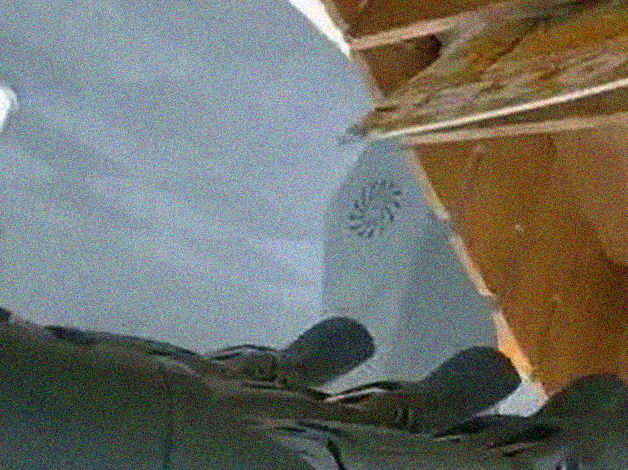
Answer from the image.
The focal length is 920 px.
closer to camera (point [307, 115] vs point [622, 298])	Point [622, 298]
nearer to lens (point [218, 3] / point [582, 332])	Point [582, 332]
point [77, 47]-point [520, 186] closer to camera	Point [520, 186]
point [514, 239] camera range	23.6 centimeters
